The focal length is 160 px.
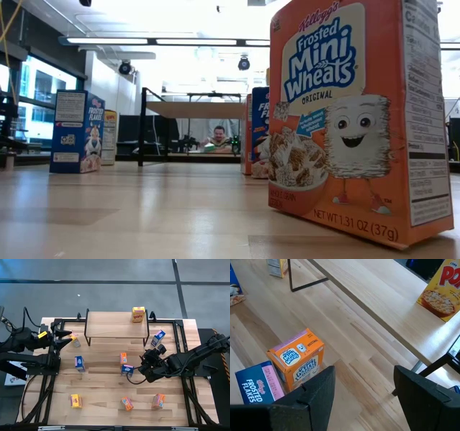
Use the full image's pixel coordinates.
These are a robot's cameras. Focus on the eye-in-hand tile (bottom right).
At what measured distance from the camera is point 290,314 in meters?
0.418

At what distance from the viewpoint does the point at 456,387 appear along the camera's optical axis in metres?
0.246

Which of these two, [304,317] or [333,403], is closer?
[333,403]

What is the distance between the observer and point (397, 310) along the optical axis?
28.2 cm

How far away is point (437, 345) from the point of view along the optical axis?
0.252 metres

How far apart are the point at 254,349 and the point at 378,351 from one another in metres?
0.295

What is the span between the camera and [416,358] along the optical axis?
1.380 feet

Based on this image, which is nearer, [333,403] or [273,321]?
[333,403]

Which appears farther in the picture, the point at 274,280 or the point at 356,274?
the point at 274,280

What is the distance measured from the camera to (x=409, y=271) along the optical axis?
37.1cm

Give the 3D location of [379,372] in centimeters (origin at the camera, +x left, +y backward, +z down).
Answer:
(-8.3, -37.3, 6.8)

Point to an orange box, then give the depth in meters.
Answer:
(297, 358), 0.217 meters

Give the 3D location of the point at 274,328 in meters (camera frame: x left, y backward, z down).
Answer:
(0.171, -0.385, -0.040)

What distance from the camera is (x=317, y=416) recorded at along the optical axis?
0.225 ft

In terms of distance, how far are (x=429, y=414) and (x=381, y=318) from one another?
21.4 centimetres

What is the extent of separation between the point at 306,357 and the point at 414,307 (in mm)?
224

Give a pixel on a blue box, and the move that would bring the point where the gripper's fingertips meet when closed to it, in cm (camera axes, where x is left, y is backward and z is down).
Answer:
(255,384), offset (12.1, -7.8, 2.8)

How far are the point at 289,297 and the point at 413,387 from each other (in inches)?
17.82

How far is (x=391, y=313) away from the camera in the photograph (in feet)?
0.903
